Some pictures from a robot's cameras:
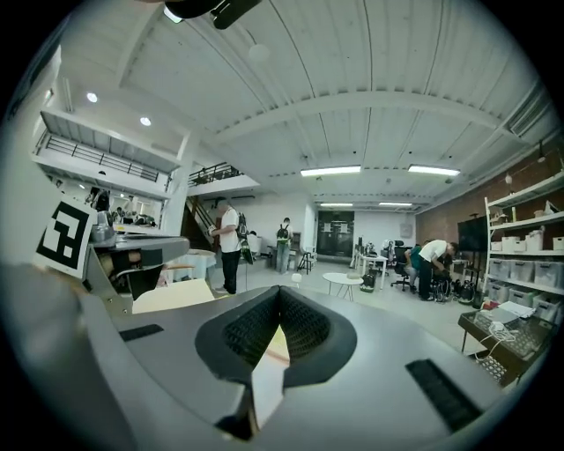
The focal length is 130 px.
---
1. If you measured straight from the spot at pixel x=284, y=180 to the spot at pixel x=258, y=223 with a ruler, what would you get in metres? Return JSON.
{"answer_m": 2.02}
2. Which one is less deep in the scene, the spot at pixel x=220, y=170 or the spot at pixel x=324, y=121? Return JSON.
{"answer": "spot at pixel x=324, y=121"}
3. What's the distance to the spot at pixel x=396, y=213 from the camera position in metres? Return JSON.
{"answer_m": 4.93}
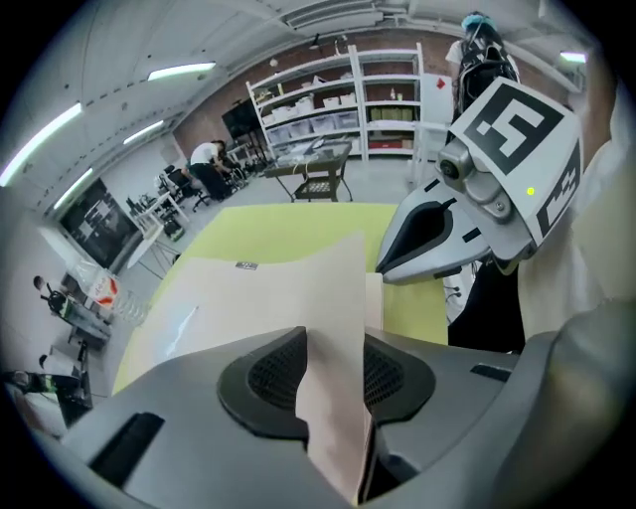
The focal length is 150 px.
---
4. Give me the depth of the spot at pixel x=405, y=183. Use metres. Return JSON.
{"answer_m": 1.85}
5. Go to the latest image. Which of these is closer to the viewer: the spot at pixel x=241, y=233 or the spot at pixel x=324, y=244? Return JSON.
{"answer": "spot at pixel x=324, y=244"}
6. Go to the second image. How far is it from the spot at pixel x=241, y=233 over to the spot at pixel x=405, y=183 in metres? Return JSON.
{"answer_m": 2.24}
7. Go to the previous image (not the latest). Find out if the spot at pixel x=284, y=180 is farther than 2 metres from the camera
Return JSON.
{"answer": true}
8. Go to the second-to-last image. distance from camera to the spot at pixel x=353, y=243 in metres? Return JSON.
{"answer_m": 5.39}
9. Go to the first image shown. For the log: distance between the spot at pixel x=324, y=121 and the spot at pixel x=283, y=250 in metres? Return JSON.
{"answer_m": 3.36}
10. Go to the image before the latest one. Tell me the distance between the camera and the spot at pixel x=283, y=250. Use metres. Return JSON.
{"answer_m": 3.97}
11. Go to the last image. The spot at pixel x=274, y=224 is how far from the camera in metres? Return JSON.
{"answer_m": 0.33}
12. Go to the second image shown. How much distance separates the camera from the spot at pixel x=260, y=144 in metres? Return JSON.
{"answer_m": 3.18}
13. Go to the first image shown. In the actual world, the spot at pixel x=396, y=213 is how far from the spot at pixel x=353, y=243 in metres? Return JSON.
{"answer_m": 2.46}
